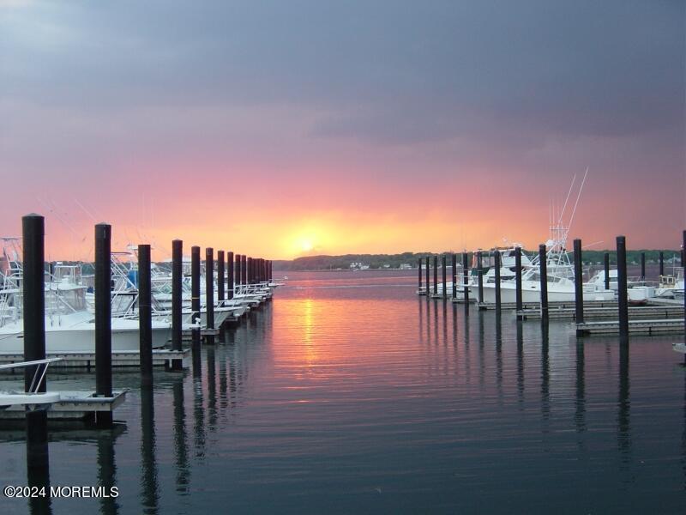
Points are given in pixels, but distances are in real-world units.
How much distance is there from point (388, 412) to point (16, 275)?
1479 cm

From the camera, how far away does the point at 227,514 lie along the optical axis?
9000 millimetres

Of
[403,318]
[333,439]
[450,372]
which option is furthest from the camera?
[403,318]

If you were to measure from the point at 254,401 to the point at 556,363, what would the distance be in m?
9.10

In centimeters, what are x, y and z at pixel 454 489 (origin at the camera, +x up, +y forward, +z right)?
(-299, 964, 144)

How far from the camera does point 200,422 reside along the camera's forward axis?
13844mm

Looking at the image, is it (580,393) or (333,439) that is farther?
(580,393)

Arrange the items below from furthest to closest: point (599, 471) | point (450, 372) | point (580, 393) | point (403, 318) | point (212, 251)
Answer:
point (403, 318) → point (212, 251) → point (450, 372) → point (580, 393) → point (599, 471)

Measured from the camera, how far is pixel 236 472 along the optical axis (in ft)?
34.5

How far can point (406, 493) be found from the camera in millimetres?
9531

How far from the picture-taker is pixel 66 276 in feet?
86.3

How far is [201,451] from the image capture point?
1168 centimetres

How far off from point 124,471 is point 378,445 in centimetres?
385

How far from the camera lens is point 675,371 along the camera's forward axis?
18.7m

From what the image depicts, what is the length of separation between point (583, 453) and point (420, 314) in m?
31.9

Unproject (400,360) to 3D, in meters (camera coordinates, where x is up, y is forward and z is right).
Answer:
(-3.07, 22.20, 1.70)

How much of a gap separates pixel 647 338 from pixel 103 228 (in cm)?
1956

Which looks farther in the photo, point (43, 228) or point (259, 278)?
point (259, 278)

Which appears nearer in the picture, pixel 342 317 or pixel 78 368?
pixel 78 368

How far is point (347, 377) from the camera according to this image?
1892 centimetres

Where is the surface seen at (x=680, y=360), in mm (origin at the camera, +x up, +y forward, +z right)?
(-2825, 20422, 9226)

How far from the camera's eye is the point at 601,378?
17.9 m

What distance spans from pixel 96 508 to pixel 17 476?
6.58 feet
